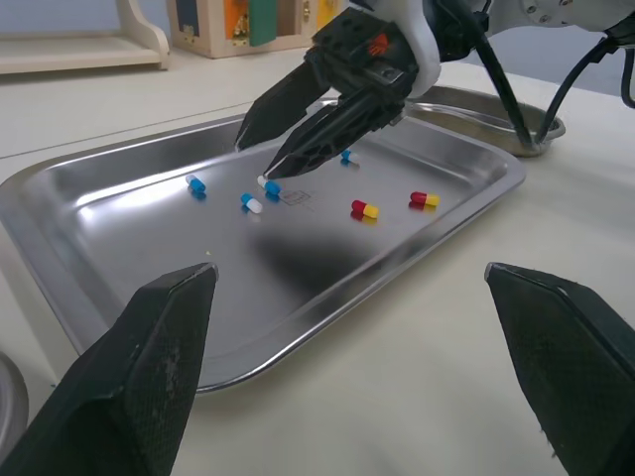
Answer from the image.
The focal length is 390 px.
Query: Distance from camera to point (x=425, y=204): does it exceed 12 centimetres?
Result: Yes
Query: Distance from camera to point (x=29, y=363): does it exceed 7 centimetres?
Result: Yes
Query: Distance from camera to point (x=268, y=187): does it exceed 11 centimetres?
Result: Yes
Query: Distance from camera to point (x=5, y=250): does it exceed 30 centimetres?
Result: No
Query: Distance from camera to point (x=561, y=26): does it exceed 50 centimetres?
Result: No
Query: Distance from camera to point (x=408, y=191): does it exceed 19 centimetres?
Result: Yes
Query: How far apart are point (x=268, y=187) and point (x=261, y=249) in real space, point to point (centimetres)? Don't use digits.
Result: Seven centimetres
